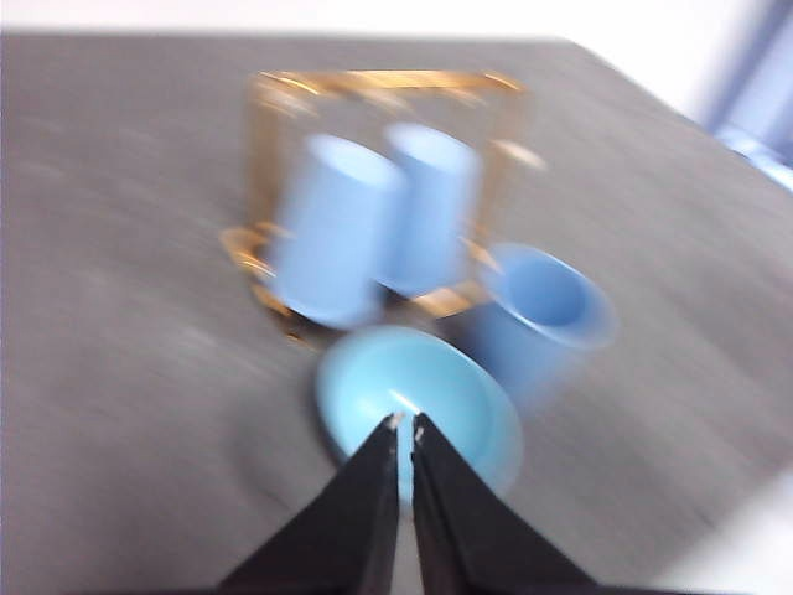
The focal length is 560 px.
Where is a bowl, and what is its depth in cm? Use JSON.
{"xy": [459, 397], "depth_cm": 40.3}
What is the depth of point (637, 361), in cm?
52.2
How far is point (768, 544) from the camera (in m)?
0.415
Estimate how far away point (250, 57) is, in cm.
76.0
